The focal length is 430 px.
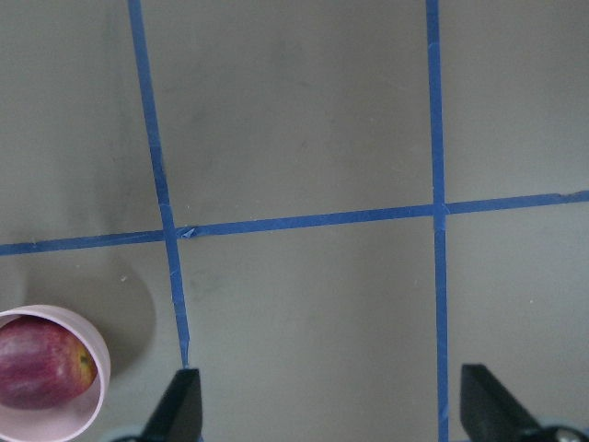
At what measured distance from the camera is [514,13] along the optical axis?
0.339 meters

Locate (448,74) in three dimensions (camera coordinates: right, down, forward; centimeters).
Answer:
(12.5, -12.1, 34.7)

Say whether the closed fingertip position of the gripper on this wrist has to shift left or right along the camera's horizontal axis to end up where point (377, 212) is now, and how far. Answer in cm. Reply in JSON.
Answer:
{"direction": "right", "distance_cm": 5.9}

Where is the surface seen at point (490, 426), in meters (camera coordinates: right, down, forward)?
(0.056, 0.059, 0.123)

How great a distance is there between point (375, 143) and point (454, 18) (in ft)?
0.375

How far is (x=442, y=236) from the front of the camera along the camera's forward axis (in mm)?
374

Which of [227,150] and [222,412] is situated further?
[222,412]

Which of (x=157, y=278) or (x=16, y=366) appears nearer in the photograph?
(x=16, y=366)

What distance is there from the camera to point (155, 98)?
348 millimetres

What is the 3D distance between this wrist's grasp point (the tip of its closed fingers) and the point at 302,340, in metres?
0.235

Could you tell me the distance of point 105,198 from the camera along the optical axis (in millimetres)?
363

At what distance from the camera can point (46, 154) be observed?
355 mm

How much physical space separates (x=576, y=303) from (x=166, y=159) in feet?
1.271

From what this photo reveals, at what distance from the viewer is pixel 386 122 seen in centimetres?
35.5

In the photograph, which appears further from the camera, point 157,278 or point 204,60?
point 157,278

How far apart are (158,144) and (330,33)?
166mm

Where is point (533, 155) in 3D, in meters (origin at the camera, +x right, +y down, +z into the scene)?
(0.201, -0.057, 0.361)

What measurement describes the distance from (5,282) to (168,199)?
16.6 centimetres

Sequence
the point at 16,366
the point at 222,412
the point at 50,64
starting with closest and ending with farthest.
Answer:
1. the point at 16,366
2. the point at 50,64
3. the point at 222,412

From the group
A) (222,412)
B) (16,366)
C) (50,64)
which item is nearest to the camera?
(16,366)

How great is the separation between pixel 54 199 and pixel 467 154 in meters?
0.352

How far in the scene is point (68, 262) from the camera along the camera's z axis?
0.374 meters

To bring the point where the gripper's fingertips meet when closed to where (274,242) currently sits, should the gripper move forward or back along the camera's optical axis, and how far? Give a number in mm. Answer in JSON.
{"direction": "forward", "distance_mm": 212}

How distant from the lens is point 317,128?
0.355 metres

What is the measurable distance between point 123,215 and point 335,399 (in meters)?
0.255

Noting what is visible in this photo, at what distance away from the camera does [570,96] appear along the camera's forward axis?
352mm

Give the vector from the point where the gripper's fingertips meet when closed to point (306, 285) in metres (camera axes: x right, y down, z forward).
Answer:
(-0.002, -0.001, 0.219)
